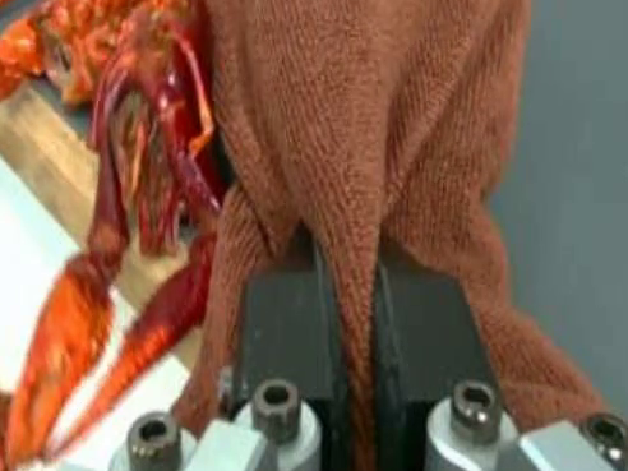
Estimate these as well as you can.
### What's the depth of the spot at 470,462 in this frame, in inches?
I'd estimate 3.3 in.

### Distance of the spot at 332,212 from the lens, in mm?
123 mm, roughly.

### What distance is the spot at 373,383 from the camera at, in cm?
It's about 10.9 cm away.

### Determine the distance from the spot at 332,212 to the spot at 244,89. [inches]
The distance is about 1.7 in.

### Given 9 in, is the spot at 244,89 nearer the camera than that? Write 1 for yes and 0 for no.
1

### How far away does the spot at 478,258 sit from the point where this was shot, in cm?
That's 14.5 cm.

